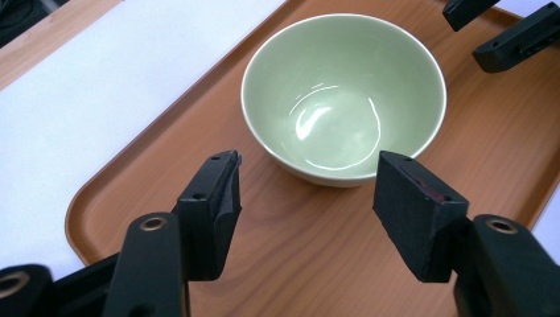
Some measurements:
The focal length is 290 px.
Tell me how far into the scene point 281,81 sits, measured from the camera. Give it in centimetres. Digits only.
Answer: 21.5
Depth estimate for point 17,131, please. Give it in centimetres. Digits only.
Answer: 26.7
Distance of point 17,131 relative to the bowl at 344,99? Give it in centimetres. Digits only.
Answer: 30.0
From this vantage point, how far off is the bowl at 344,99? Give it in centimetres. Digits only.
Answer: 23.0
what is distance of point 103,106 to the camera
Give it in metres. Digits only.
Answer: 0.270
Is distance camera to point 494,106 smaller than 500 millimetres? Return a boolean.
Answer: True
